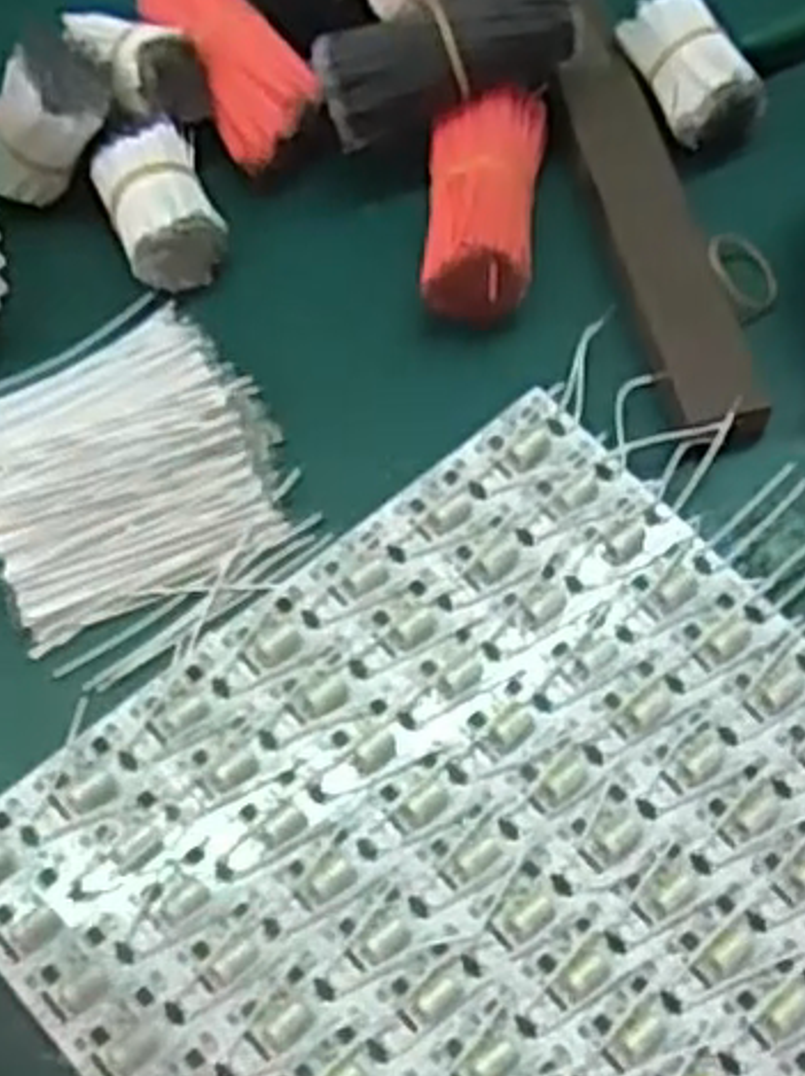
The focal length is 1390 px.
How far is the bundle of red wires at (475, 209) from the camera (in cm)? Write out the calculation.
Edges: (495, 92), (470, 326)
Real span ≈ 8.0 cm
Span in the image = √((495 - 470)² + (326 - 92)²) = 235 px
Distance = focal length × real span / span in the image = 1390 × 8.0 / 235 = 47.3 cm
